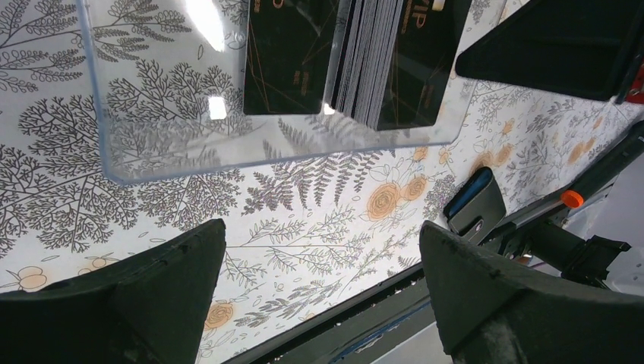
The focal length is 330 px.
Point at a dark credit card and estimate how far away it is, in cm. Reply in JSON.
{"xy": [292, 24], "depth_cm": 18.0}
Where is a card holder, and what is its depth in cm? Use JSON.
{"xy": [475, 210], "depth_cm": 38.3}
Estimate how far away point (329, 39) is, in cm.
19.2
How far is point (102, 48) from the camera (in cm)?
14.9
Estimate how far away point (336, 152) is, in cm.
25.1
